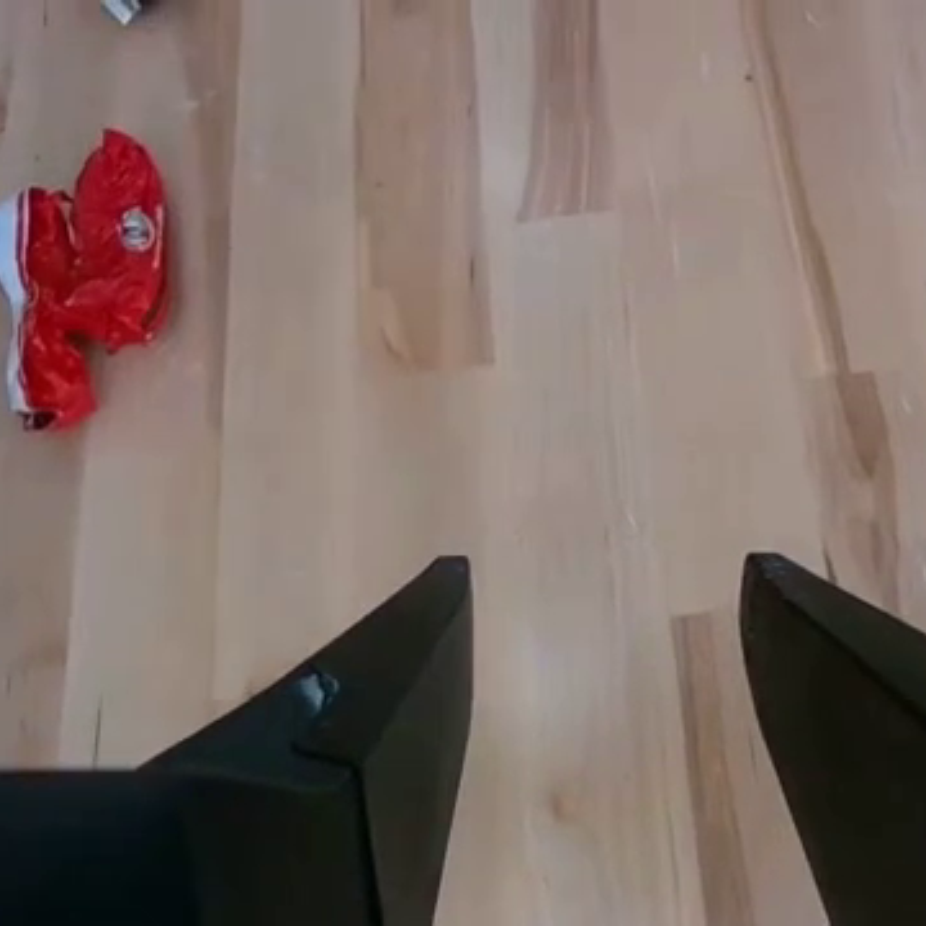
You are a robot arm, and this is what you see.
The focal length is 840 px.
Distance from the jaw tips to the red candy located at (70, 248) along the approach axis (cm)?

17.6 cm

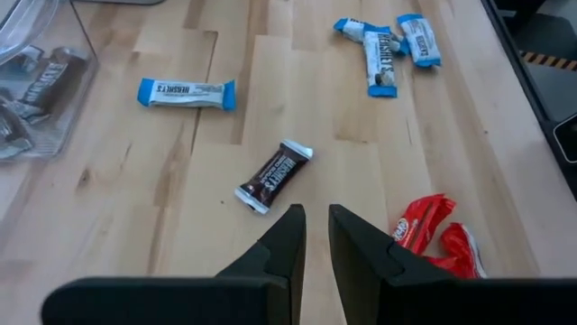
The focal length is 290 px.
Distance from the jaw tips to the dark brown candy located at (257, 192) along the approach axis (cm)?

12.2 cm

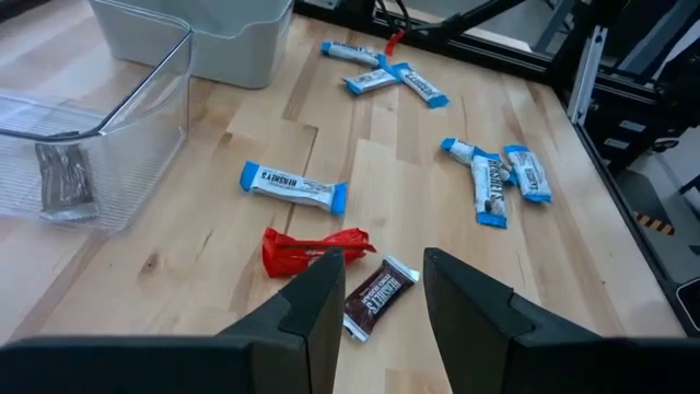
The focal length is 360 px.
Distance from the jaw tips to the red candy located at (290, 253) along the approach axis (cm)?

12.7 cm

